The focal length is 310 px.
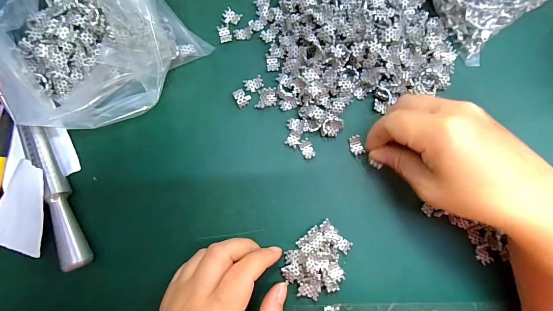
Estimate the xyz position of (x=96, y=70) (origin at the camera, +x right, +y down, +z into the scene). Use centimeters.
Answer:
(-14.6, -6.9, 25.2)

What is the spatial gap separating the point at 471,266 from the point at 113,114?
0.324 m

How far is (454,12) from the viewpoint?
276 millimetres

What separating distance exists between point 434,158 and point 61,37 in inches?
11.32

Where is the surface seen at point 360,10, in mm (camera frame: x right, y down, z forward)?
(71, -124, 265)

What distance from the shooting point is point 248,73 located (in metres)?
0.281

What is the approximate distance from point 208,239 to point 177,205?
0.040 meters

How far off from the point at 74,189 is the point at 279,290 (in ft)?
0.633

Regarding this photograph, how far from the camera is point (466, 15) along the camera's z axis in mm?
267

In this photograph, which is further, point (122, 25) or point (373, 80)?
point (373, 80)

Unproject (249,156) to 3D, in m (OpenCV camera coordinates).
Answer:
(-0.024, 0.001, 0.275)

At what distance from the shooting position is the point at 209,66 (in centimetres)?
28.1

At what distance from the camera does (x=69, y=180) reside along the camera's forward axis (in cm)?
26.6

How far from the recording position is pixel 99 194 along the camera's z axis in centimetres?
26.5

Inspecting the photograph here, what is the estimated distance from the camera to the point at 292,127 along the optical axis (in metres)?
0.275

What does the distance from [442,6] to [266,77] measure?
0.167m

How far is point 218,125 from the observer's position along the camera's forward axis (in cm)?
27.6

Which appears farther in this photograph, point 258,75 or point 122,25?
point 258,75

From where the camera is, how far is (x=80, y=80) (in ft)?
0.835

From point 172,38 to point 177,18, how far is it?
20 millimetres
